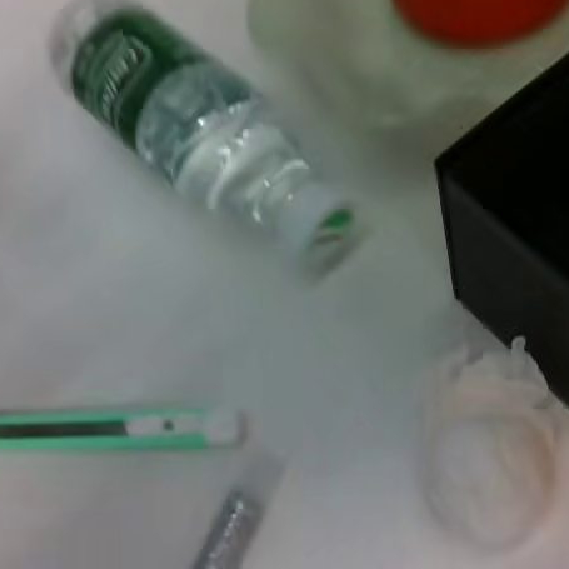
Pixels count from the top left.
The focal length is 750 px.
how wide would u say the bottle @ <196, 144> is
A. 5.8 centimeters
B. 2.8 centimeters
A
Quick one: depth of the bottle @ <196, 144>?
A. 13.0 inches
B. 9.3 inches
A
